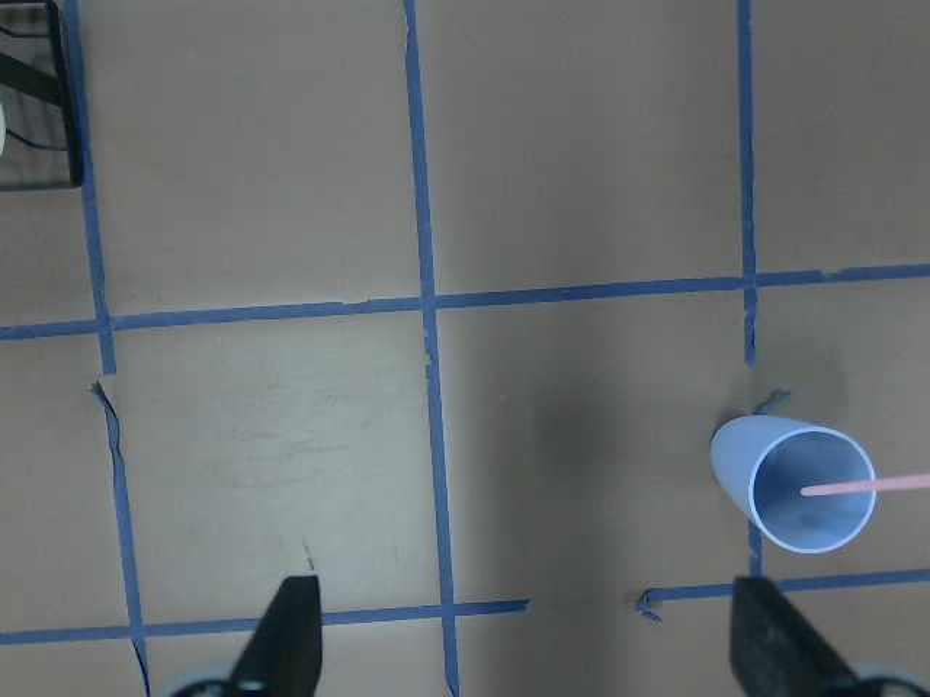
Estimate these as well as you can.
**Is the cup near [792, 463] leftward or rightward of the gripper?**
right

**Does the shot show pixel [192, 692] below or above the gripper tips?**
below

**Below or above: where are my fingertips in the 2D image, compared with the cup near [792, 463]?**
below

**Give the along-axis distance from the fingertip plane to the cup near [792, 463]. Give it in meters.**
around 0.328 m

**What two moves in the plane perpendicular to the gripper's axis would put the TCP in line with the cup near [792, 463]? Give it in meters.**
right 0.221 m, down 0.062 m

